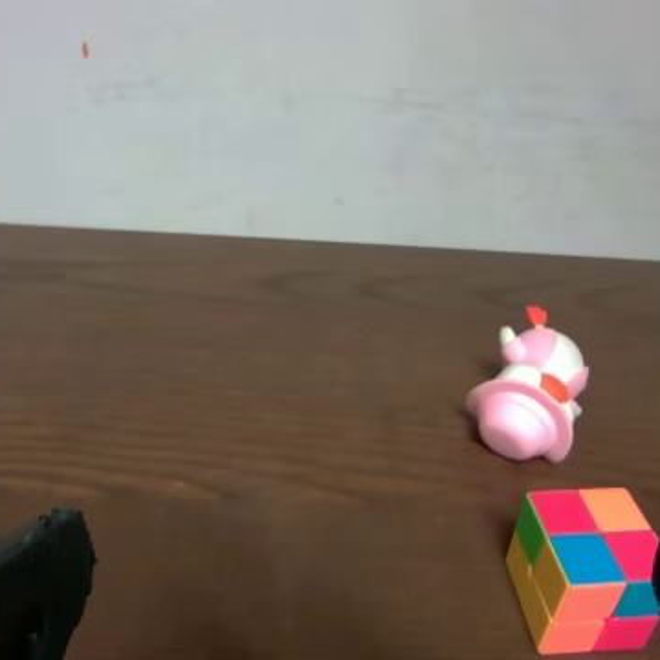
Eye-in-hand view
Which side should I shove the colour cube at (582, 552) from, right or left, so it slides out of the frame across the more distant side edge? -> right
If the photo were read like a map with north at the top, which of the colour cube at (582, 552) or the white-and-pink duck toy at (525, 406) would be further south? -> the colour cube
